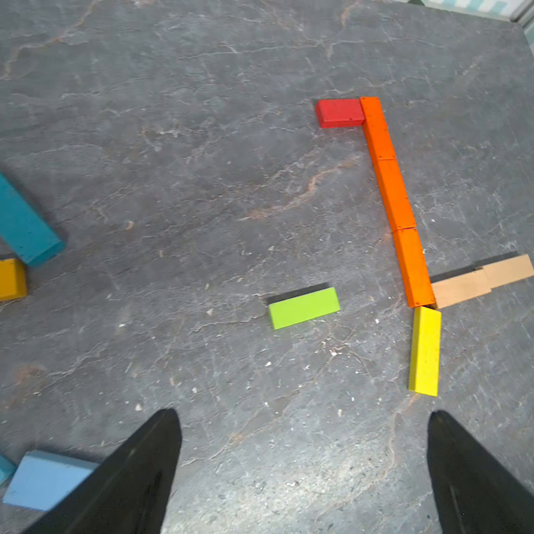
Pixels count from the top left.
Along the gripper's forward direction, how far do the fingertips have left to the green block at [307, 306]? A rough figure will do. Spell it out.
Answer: Nineteen centimetres
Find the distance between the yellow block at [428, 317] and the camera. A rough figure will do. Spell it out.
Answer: Thirty-five centimetres
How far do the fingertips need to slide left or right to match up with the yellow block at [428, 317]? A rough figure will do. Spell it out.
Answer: Right by fifteen centimetres
